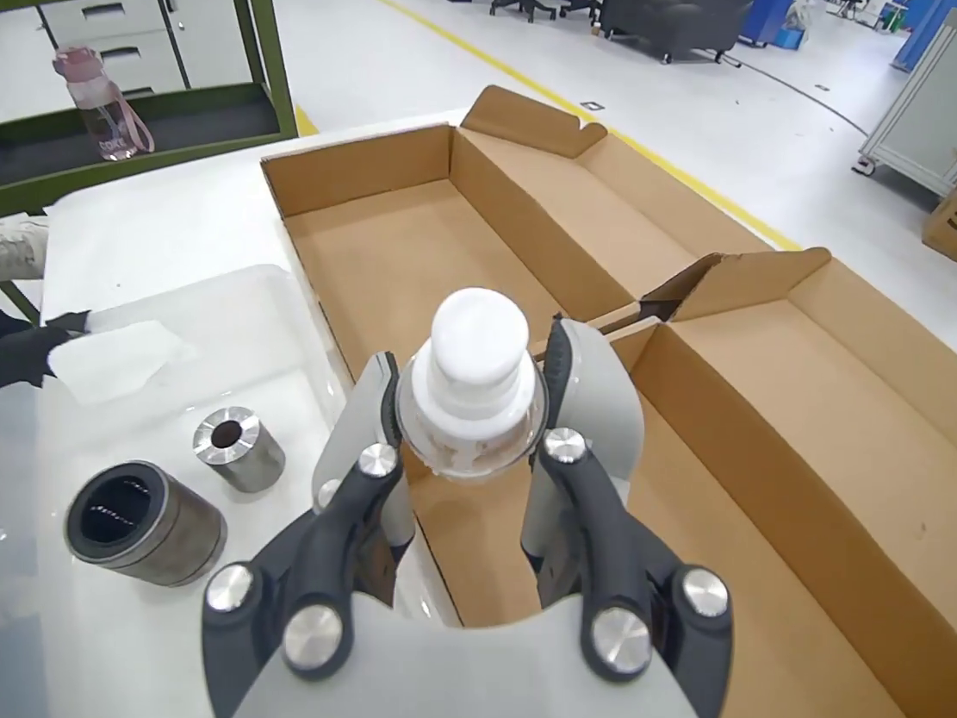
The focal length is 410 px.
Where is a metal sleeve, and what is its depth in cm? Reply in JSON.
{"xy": [147, 523], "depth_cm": 19.0}
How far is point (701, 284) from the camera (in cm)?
28.5
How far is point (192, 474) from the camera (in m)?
0.27
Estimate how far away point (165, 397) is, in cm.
28.5
